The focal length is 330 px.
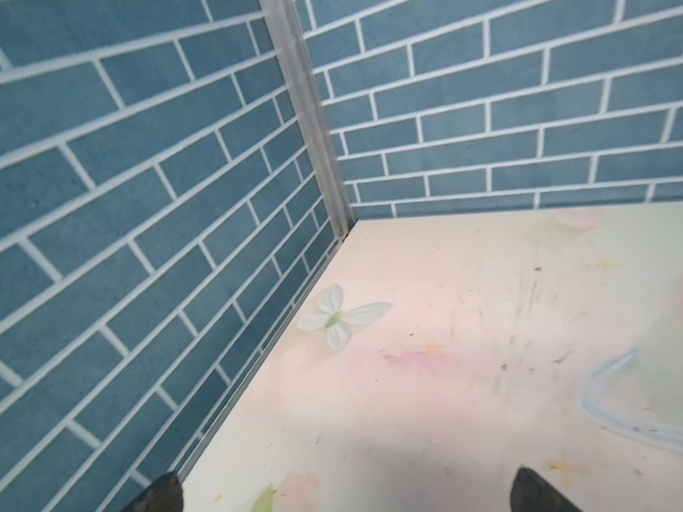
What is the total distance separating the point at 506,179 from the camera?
496 mm

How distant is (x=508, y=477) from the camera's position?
0.214m

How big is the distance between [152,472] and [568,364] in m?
0.401

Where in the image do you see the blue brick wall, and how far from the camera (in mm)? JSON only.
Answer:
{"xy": [88, 225], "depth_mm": 283}

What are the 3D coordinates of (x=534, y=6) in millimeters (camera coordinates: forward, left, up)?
(390, -210, 252)

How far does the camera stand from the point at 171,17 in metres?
0.360

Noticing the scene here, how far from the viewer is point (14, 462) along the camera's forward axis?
0.229m

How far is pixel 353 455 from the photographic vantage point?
10.16 inches

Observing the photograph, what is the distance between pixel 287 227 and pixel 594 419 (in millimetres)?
417

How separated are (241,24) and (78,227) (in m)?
0.310

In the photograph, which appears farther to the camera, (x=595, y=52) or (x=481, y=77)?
(x=481, y=77)

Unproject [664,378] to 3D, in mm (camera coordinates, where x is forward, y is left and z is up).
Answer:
(238, -242, -86)

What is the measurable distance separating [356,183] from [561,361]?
1.381ft

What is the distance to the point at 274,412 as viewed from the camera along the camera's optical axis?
315 millimetres

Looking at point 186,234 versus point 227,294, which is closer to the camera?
point 186,234

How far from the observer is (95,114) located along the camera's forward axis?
0.294 m

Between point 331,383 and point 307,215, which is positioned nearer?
point 331,383

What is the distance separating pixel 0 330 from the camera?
9.06 inches
